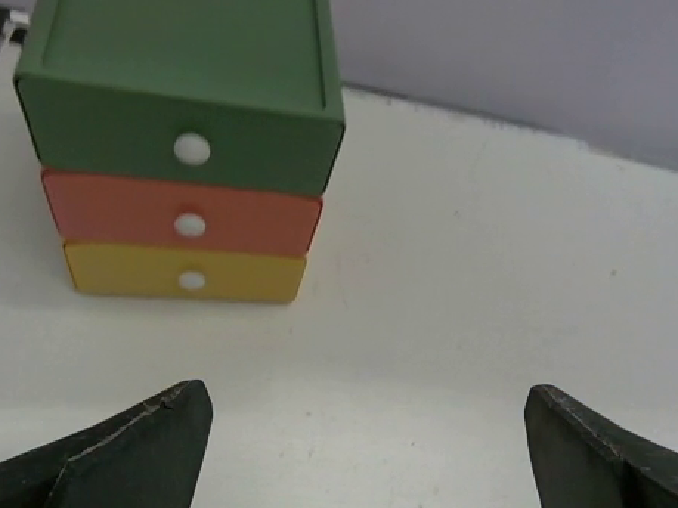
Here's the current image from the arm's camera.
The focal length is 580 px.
1. Forward gap along the tool axis between gripper tips and the yellow drawer @ [107, 269]?
Around 24.5 cm
2. Which direction, left or right, aligns the end effector with the yellow drawer @ [107, 269]?
Left
3. How much left-right adjustment before the fingers are lined up with the orange-red drawer @ [96, 207]?
Left: 19.7 cm
4. In gripper-forward terms, how far away is the green drawer @ [209, 62] from the tips?
Around 27.2 cm
5. fingertips to the small white knob @ [192, 148], forward component along the gripper's pointing direction only?
Around 22.9 cm
